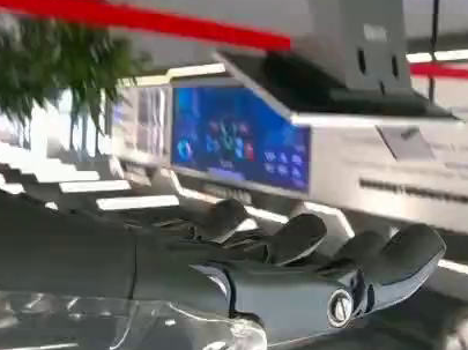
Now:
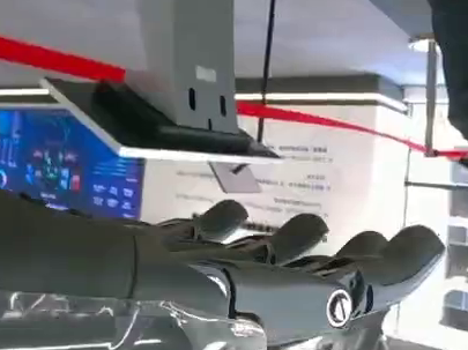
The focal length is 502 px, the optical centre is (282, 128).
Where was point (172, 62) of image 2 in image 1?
[339, 23]
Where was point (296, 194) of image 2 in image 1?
out of view
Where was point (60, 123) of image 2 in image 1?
[234, 96]
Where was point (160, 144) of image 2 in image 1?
[331, 110]
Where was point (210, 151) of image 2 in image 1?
[383, 115]
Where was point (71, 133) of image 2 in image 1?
[242, 105]
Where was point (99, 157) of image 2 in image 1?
[271, 127]
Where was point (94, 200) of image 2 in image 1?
[266, 168]
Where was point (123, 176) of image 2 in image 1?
[292, 144]
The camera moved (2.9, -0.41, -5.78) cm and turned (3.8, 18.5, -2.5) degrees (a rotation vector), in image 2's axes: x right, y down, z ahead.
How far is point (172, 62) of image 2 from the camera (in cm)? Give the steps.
Match in image 1: (339, 23)
Lens distortion: small
With the camera's turn undone = (339, 23) rotated by (-3.8, -18.5, 2.5) degrees = (179, 55)
Disparity in x = 179 − 172 = 7 px, too small to triangulate
Depth by eye ≈ 106.7 cm
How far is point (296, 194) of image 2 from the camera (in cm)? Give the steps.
Match in image 1: out of view, so can't triangulate
Depth by eye ≈ 588.8 cm
